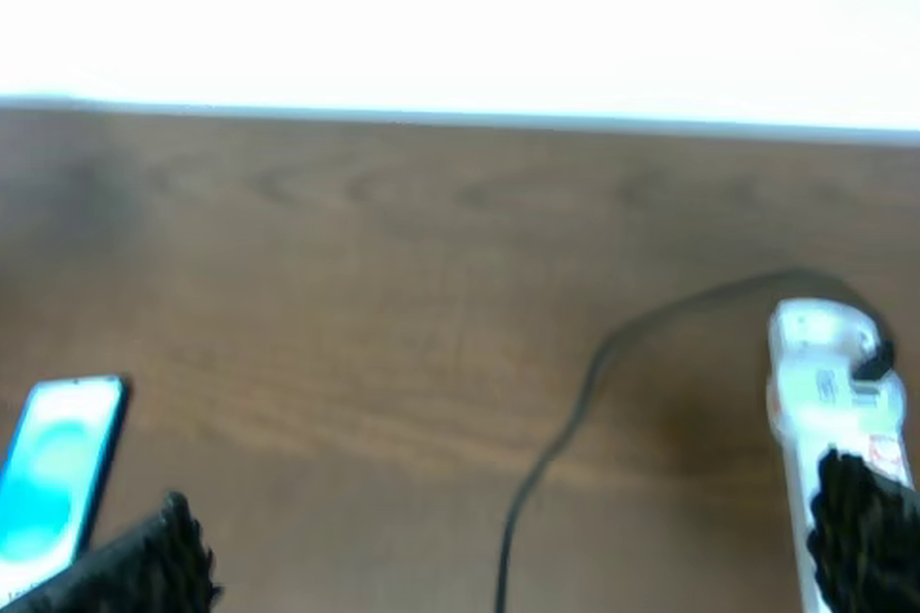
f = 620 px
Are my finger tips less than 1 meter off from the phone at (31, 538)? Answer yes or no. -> Yes
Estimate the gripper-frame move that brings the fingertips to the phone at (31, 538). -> 30.1 cm left, 22.9 cm down, 22.9 cm forward
